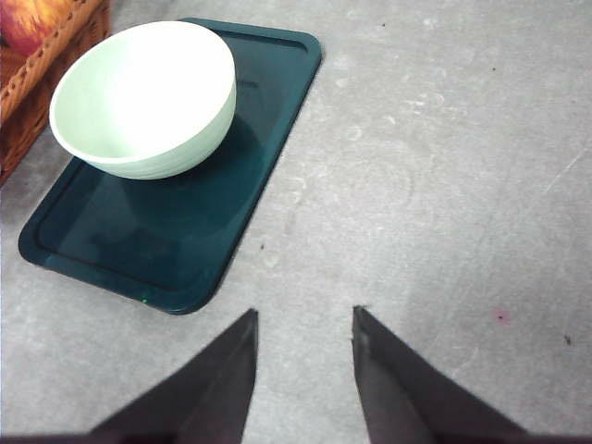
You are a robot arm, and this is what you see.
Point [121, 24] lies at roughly 42.9 cm from the camera.
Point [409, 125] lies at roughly 32.7 cm from the camera.
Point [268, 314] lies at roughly 27.1 cm from the camera.
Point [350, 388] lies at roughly 24.5 cm from the camera.
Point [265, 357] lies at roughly 25.8 cm from the camera.
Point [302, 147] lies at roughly 32.9 cm from the camera.
